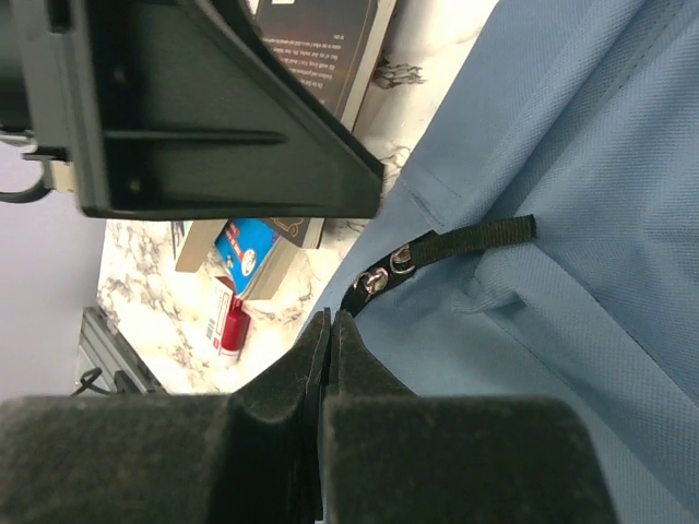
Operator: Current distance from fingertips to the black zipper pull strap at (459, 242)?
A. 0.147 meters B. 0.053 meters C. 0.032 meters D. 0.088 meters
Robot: B. 0.053 meters
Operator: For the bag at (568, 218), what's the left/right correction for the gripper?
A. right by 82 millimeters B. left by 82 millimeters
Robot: A. right by 82 millimeters
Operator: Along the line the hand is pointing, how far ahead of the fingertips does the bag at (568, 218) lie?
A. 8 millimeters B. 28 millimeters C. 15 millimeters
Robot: B. 28 millimeters
